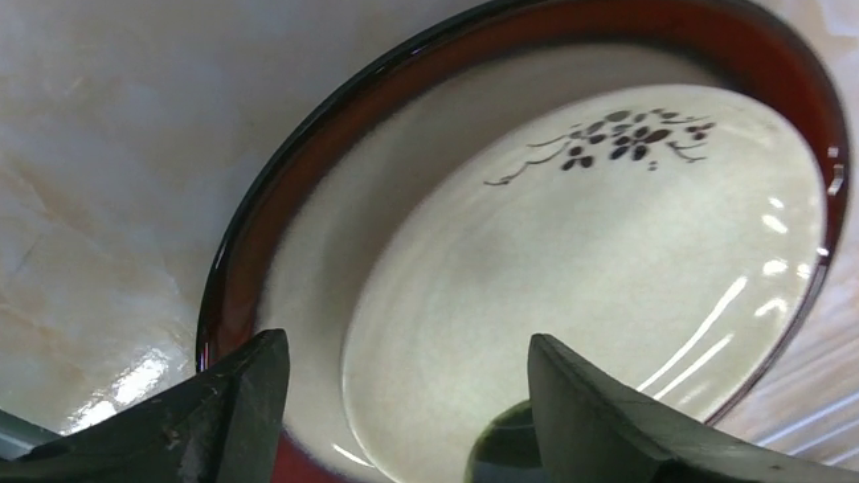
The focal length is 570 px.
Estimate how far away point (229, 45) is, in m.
0.126
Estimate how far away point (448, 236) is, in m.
0.151
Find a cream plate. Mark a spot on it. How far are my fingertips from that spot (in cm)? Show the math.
Where the fingertips would meet: at (403, 348), depth ≈ 14.9 cm
Cream plate: at (618, 234), depth ≈ 17.0 cm
Ahead = object depth − fingertip depth = 17.0 − 14.9 = 2.1 cm
Right of the fingertips ≈ 6.4 cm
Down from the fingertips ≈ -3.1 cm
Total distance = √(ahead² + right² + down²) = √(2.1² + 6.4² + (-3.1)²) = 7.4 cm
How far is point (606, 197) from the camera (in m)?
0.161
